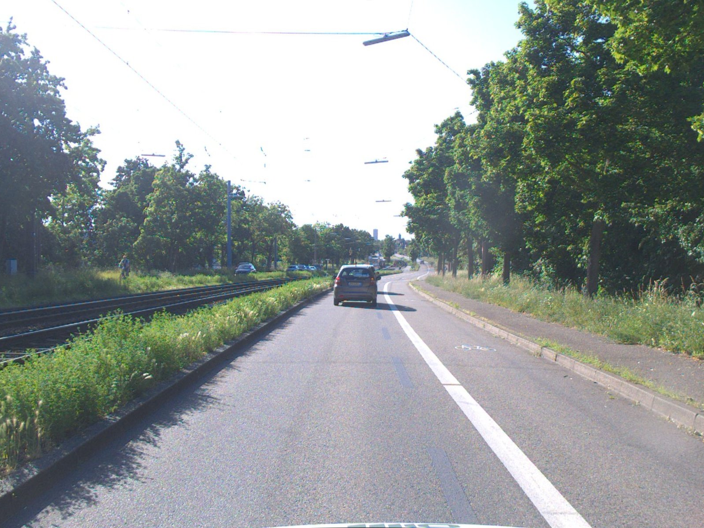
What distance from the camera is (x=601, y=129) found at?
16969 millimetres

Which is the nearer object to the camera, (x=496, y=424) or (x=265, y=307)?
(x=496, y=424)

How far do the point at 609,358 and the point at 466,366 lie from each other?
2307 millimetres

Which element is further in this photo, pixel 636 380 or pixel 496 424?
pixel 636 380

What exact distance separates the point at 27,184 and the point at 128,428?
2723 cm

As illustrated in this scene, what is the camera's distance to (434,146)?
42.2m

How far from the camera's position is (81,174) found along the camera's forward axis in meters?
38.1

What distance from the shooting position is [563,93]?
18.3 meters

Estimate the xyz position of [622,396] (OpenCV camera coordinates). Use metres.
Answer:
(3.36, 1.57, 8.76)

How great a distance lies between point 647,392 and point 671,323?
454 centimetres

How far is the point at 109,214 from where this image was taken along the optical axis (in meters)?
75.2

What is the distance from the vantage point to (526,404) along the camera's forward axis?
800cm

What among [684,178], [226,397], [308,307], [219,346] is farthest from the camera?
[308,307]

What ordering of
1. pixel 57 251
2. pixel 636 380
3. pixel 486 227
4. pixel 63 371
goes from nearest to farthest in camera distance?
pixel 63 371, pixel 636 380, pixel 486 227, pixel 57 251

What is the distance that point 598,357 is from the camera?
1069 cm

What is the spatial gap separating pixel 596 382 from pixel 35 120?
29674 mm

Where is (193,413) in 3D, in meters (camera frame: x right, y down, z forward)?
(-1.60, 1.43, 7.20)

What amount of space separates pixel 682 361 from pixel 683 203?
13610 millimetres

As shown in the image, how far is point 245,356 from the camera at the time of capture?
11.6m

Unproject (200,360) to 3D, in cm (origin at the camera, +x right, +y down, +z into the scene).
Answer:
(-211, 129, 996)

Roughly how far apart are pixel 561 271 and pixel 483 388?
31600 millimetres

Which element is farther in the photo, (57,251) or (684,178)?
(57,251)

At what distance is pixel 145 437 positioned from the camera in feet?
20.5
